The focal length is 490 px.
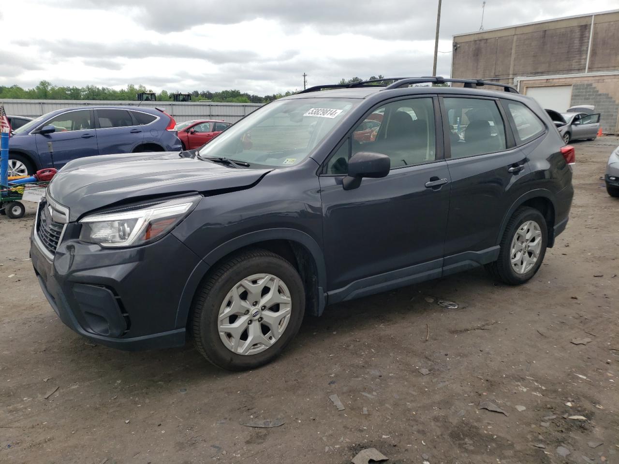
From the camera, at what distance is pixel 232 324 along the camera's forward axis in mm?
3008

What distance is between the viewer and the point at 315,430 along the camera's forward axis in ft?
8.51

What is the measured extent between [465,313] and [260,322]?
1.97 metres

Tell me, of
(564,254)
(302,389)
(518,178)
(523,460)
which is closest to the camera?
(523,460)

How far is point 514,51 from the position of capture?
50.4 m

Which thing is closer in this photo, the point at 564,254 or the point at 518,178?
the point at 518,178

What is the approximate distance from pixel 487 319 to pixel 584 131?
72.0 feet

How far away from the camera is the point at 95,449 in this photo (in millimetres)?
2459

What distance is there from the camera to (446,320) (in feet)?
13.3

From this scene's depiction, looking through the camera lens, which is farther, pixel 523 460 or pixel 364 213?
pixel 364 213

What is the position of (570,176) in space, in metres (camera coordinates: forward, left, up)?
(4.96, -2.64, 0.56)

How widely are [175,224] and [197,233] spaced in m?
0.13

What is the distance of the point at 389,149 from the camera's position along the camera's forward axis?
12.0 ft

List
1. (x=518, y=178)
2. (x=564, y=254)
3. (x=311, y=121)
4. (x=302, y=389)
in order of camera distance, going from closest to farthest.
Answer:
(x=302, y=389), (x=311, y=121), (x=518, y=178), (x=564, y=254)

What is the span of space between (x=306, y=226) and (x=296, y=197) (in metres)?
0.20

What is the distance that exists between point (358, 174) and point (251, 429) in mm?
1677

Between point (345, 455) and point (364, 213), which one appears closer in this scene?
point (345, 455)

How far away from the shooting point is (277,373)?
3.17 metres

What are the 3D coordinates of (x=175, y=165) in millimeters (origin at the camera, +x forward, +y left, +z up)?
(3553, 967, 485)

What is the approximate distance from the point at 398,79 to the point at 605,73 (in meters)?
36.9

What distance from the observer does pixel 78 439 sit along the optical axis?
254 cm

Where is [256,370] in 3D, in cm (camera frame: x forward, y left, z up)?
(320, 35, -90)

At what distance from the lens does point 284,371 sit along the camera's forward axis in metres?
3.19
